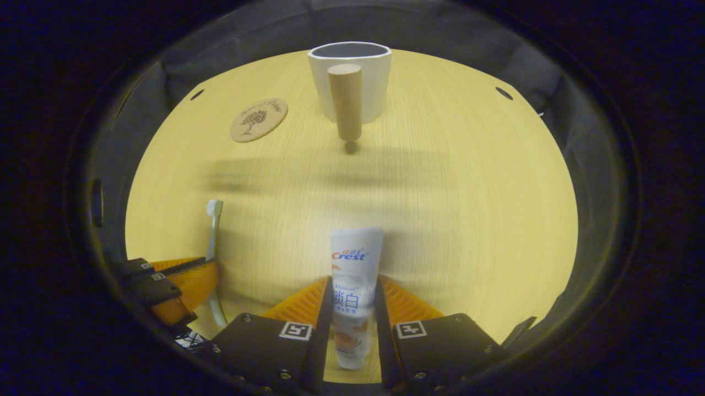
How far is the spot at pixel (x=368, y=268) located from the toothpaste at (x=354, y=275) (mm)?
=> 12 mm
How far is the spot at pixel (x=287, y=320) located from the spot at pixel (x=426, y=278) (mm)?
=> 120 mm
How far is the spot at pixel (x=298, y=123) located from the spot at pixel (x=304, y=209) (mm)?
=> 121 mm
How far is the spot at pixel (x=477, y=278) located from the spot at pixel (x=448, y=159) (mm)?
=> 146 mm
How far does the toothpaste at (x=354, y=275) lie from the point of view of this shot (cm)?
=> 11.6 cm
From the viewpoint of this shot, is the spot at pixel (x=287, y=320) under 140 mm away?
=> yes
